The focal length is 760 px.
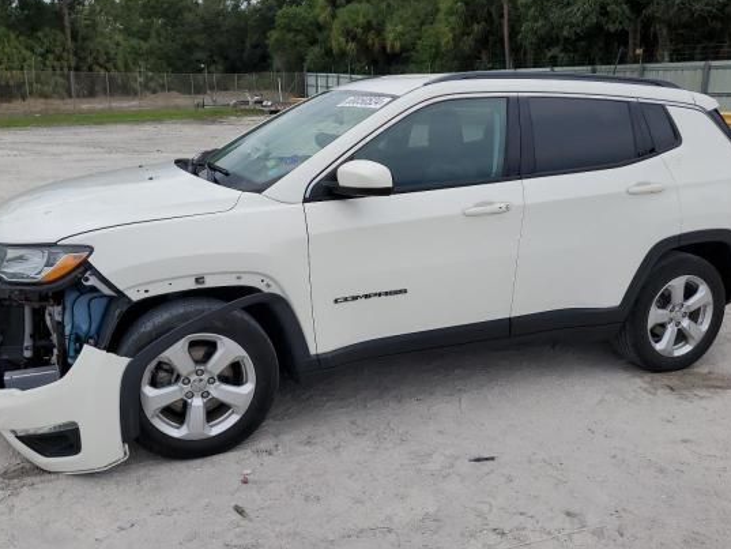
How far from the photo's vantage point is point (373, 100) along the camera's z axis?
4.10 metres

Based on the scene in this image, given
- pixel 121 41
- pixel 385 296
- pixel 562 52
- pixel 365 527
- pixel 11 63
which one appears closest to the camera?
pixel 365 527

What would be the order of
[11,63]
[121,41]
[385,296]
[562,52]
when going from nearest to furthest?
1. [385,296]
2. [562,52]
3. [11,63]
4. [121,41]

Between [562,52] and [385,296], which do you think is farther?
[562,52]

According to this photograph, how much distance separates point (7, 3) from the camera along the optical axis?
62.1 meters

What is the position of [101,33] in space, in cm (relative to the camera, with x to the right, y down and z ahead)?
(-2334, -2129, 6652)

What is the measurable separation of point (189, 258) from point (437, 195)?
1309 mm

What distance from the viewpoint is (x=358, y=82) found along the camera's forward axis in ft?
15.7

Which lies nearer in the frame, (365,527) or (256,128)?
(365,527)

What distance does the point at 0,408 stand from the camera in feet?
10.8

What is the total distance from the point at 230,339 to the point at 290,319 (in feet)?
1.01

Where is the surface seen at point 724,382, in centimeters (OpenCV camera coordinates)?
(218, 65, 464)

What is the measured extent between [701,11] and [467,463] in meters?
31.1

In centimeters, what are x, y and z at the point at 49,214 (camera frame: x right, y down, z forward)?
(-147, -28, 350)

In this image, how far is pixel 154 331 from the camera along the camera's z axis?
335cm

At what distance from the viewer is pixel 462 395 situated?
172 inches

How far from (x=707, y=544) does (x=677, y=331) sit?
1907 millimetres

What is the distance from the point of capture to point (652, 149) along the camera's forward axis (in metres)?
4.51

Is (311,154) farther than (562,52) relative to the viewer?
No

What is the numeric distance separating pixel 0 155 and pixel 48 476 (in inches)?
627

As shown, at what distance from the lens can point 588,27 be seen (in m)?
33.5

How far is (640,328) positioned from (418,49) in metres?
51.6

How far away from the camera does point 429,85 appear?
400cm
